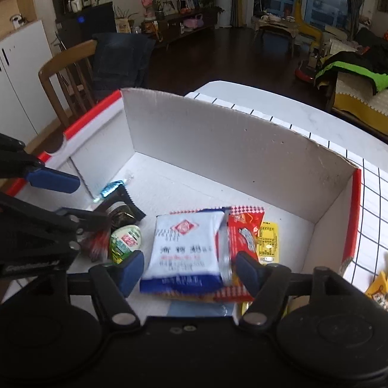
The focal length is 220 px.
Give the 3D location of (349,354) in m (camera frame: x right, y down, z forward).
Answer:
(0.039, 0.039, 0.033)

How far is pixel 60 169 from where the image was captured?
20.5cm

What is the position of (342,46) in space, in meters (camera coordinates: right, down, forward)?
(1.501, -1.511, 1.488)

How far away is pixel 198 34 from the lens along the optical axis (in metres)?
3.01

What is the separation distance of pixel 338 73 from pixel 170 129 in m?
1.70

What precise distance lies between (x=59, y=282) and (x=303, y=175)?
0.22 meters

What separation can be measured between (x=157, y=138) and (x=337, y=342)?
0.28 metres

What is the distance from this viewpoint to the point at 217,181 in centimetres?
28.6

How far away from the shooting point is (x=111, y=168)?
285mm

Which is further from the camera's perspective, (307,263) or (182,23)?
(182,23)

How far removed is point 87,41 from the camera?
0.74m

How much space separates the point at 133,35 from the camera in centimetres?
80.1

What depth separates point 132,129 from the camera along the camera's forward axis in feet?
0.95

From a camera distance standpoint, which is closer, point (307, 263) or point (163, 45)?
point (307, 263)

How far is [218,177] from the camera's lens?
279 mm

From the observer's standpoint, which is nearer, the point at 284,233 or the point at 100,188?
the point at 284,233

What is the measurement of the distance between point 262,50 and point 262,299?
337.0 centimetres
